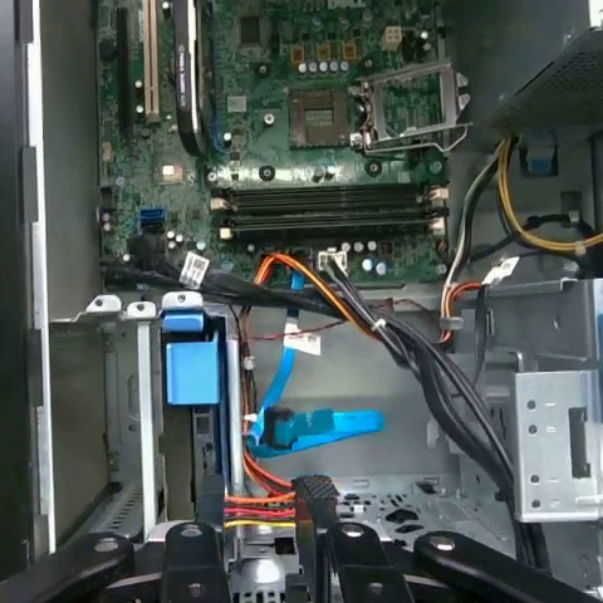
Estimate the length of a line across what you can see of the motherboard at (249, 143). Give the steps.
True size: about 24.0 cm
Edges: (101, 143), (449, 143)
Size in the image = 449 - 101 = 348 px
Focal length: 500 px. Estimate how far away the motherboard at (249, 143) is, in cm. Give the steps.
Depth = focal length * true size / size in the image = 500 * 24.0 / 348 = 34.5 cm
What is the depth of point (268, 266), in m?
0.315
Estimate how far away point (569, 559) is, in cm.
21.9
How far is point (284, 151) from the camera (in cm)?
35.2
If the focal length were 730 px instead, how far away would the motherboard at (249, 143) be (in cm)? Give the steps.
Depth = focal length * true size / size in the image = 730 * 24.0 / 348 = 50.3 cm
